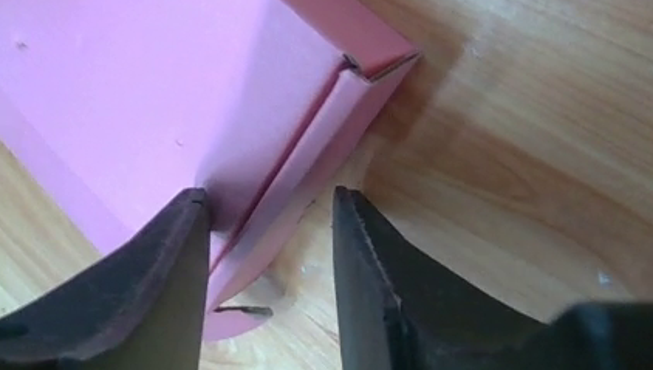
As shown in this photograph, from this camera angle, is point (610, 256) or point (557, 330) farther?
point (610, 256)

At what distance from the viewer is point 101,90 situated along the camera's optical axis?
0.508ft

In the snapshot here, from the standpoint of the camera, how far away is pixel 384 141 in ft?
0.478

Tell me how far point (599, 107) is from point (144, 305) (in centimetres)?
8.4

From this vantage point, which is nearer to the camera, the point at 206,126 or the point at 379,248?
the point at 379,248

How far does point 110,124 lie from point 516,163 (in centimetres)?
9.3

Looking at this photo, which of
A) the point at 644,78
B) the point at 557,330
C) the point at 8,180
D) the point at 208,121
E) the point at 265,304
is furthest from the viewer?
the point at 8,180

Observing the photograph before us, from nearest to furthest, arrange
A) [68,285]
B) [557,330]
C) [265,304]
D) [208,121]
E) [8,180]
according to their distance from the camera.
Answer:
[557,330], [68,285], [208,121], [265,304], [8,180]

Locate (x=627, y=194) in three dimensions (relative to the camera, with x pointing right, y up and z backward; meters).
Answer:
(0.053, -0.001, -0.122)

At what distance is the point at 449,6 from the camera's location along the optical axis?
0.126m

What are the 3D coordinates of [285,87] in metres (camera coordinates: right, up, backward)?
(-0.008, 0.019, -0.125)

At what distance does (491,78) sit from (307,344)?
0.094 metres

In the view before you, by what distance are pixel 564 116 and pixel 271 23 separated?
2.19 inches

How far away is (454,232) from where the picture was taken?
145 mm

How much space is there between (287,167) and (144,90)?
40 millimetres

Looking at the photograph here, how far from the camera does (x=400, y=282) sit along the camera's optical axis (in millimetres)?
92

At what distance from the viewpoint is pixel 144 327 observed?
75 millimetres

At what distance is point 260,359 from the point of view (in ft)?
0.652

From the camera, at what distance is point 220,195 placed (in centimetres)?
14.5

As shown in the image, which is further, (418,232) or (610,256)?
(418,232)

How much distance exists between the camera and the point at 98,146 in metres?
0.162

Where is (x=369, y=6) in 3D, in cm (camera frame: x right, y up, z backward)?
(0.9, 3.7, -13.5)

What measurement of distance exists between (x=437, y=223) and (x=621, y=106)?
1.79 inches
